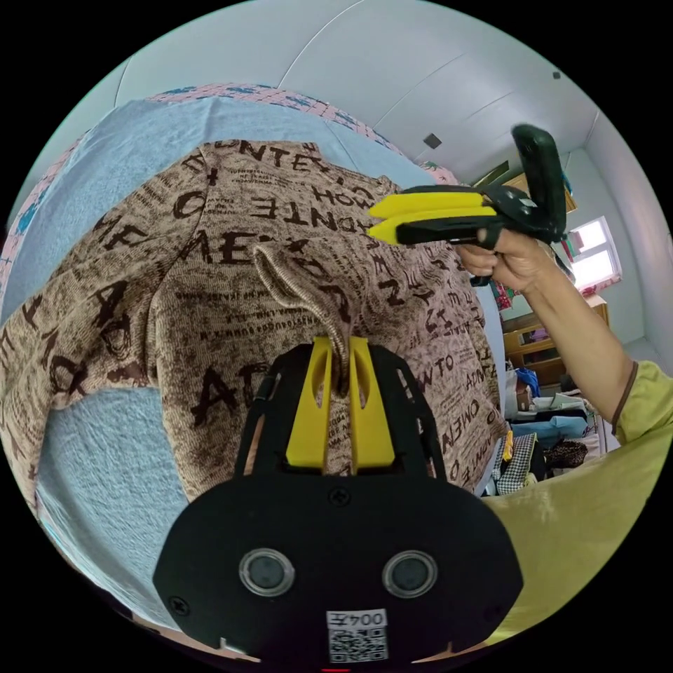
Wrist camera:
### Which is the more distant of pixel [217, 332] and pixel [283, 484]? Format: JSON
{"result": "pixel [217, 332]"}

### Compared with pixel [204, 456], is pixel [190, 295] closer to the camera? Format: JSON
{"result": false}

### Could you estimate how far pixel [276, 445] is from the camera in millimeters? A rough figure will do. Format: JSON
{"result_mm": 64}

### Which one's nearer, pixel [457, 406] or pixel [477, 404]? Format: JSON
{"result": "pixel [457, 406]"}

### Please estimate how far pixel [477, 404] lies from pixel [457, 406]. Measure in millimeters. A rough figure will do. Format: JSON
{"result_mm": 130}

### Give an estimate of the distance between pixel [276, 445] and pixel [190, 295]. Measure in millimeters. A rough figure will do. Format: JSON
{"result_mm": 157}

